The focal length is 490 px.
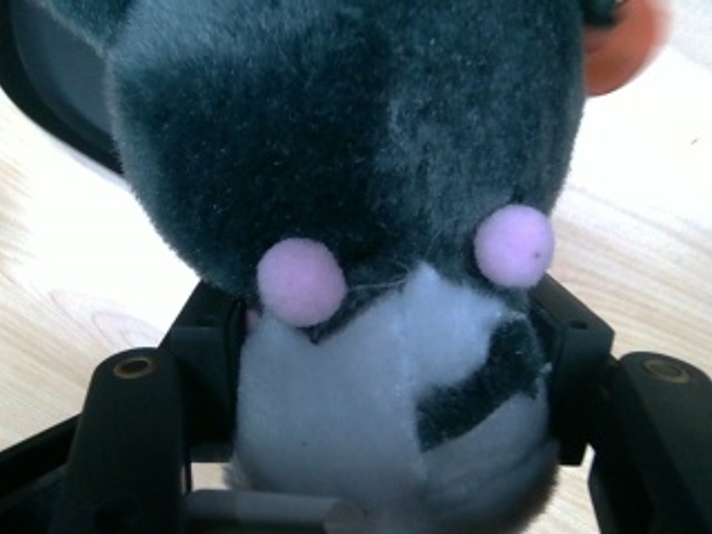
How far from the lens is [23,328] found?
0.29m

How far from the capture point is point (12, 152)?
273 millimetres

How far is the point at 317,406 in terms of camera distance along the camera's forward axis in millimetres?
68

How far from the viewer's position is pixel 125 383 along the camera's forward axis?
65 millimetres

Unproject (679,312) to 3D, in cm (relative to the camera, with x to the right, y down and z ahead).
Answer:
(17.5, 2.5, 27.1)

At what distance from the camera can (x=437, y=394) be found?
0.223ft

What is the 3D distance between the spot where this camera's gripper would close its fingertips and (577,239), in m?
0.20

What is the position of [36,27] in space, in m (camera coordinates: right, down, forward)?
(-0.178, -0.134, 0.258)

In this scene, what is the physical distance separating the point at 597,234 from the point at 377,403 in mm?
239

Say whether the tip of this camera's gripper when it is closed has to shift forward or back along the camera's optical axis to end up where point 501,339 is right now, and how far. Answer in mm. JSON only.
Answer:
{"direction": "back", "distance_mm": 41}

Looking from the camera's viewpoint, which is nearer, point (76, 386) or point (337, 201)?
point (337, 201)

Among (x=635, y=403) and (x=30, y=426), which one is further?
(x=30, y=426)

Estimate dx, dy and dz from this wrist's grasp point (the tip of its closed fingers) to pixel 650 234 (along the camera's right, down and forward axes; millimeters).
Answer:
(154, -24, 153)

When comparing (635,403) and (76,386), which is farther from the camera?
(76,386)

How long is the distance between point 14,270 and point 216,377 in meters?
0.28

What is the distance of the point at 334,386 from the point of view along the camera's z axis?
6.8cm

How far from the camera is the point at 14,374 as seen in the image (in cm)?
29.5

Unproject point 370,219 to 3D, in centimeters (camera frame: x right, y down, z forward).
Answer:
(0.2, -0.6, 6.3)

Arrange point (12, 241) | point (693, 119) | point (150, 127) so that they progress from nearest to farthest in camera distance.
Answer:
point (150, 127), point (693, 119), point (12, 241)

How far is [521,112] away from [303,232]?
32 millimetres

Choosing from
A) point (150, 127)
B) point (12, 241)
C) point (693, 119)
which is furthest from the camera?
point (12, 241)

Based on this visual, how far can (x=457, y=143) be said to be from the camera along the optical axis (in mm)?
61

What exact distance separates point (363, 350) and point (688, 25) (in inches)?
10.96

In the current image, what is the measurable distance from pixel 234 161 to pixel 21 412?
1.084ft

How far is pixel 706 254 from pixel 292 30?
0.943 ft

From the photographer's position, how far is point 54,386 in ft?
0.97

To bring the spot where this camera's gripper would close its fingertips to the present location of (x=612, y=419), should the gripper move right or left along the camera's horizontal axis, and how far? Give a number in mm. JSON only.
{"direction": "right", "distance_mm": 34}
